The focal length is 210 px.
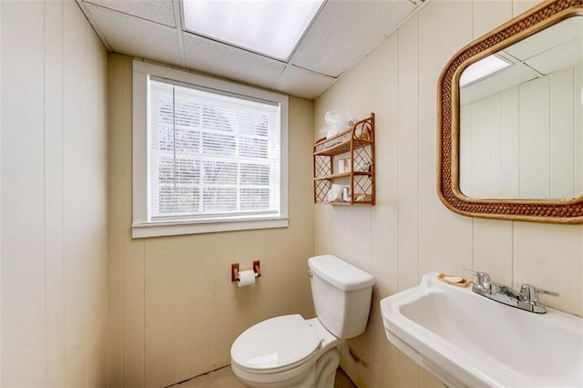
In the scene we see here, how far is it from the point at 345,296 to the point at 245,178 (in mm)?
1054

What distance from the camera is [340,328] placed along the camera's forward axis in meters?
1.18

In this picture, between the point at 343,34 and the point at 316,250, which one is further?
the point at 316,250

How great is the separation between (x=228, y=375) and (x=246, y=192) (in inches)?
50.4

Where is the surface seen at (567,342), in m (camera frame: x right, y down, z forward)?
(0.72, 0.39, 0.56)

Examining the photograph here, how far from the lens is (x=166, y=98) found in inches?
55.5

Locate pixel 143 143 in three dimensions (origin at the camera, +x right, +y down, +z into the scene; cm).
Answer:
(-91, -31, 132)

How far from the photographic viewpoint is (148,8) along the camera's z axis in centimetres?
97

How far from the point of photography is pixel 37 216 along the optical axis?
701mm

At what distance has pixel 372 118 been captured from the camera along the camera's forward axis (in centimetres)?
124

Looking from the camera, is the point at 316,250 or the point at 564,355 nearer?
the point at 564,355

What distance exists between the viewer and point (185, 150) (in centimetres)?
145

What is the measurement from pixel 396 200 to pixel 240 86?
1.32 m

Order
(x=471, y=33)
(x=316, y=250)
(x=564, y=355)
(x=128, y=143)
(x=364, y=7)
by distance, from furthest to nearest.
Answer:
(x=316, y=250), (x=128, y=143), (x=364, y=7), (x=471, y=33), (x=564, y=355)

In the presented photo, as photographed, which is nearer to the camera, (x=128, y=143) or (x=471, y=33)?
(x=471, y=33)

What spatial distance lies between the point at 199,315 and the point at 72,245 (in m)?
0.89

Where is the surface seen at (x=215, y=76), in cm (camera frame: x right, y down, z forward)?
(-54, -83, 151)

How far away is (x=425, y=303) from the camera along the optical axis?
2.72 ft

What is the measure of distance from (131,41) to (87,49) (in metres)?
0.23

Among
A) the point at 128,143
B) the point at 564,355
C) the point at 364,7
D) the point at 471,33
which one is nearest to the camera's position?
the point at 564,355

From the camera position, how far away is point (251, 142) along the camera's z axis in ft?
5.49

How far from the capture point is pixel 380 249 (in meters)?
1.20

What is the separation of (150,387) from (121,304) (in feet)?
1.90
